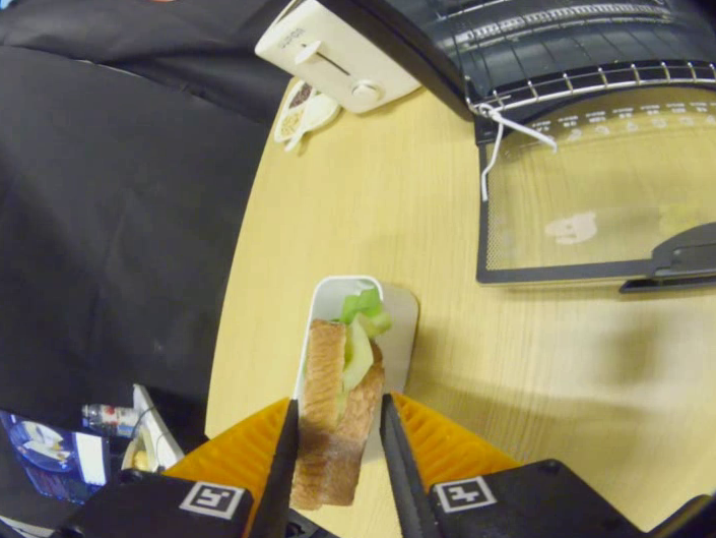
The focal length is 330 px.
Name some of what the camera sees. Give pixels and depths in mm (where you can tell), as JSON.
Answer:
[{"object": "wire rack", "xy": [613, 80]}, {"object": "black cloth wall", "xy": [66, 224], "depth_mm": 539}, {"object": "white cord", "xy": [502, 124]}]

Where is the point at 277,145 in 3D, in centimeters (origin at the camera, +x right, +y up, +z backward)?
(-11.8, 21.3, -45.9)

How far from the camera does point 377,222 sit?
27.5 cm

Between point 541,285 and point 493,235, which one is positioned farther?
point 493,235

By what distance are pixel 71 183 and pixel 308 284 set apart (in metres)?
0.690

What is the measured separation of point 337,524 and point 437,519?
236mm

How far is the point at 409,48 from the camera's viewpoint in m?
0.149

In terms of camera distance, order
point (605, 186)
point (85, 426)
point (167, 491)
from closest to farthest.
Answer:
point (167, 491) < point (605, 186) < point (85, 426)

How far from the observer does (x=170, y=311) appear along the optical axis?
0.727m

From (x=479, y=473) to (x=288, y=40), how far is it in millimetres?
338

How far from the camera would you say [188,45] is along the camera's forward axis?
19.28 inches

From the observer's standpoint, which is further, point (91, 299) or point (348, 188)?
point (91, 299)

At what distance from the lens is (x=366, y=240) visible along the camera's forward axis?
27.8cm

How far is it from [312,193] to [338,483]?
0.317 metres

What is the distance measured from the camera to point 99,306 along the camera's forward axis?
0.611 meters

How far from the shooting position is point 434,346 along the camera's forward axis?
0.208 metres

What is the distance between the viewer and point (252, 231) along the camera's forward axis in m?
0.433

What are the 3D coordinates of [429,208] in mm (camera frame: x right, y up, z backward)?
(53, 51, -241)
